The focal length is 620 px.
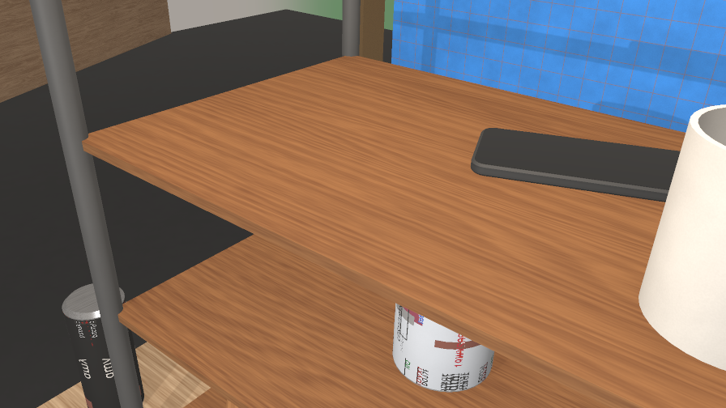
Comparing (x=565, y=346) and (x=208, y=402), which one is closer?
(x=565, y=346)

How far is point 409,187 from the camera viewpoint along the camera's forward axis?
37.9cm

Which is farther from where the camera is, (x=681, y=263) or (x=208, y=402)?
(x=208, y=402)

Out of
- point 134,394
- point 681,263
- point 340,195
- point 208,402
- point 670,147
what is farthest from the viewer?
point 208,402

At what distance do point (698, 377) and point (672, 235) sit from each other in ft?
0.18

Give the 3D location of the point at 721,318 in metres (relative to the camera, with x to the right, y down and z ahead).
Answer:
(0.137, 0.044, 0.237)

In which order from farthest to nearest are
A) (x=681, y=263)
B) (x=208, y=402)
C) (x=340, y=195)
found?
(x=208, y=402)
(x=340, y=195)
(x=681, y=263)

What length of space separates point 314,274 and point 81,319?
0.21 metres

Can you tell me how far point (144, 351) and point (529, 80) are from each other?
578 mm

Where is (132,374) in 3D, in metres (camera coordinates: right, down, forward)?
(-0.199, 0.147, 0.535)

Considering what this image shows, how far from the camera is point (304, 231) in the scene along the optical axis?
330 millimetres

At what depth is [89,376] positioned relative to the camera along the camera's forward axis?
572mm

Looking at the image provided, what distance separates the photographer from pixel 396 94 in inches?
21.07

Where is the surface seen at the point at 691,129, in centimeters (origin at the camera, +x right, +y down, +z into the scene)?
(12.7, -2.9, 23.9)

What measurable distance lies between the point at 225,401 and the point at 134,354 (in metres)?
0.10

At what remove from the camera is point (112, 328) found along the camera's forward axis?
1.654 ft

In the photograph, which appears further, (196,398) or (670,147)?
(196,398)

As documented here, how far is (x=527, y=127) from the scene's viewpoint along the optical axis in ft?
1.55

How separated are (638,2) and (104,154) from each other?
23.22 inches

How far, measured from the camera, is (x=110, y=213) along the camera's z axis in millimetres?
2620

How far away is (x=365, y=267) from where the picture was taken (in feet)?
0.99

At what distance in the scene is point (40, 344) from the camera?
1.90 m
